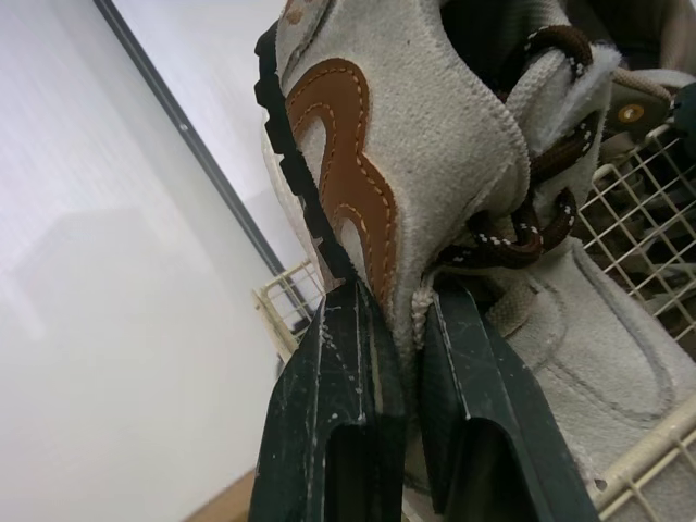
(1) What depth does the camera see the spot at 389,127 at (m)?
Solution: About 0.077m.
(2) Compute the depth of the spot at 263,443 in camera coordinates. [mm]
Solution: About 60mm.
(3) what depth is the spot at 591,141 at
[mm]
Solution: About 82mm.
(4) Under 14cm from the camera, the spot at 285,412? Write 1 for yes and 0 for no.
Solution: 1
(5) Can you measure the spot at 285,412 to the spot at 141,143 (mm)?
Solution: About 754mm.
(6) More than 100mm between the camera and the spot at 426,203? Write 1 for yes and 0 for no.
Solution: 0
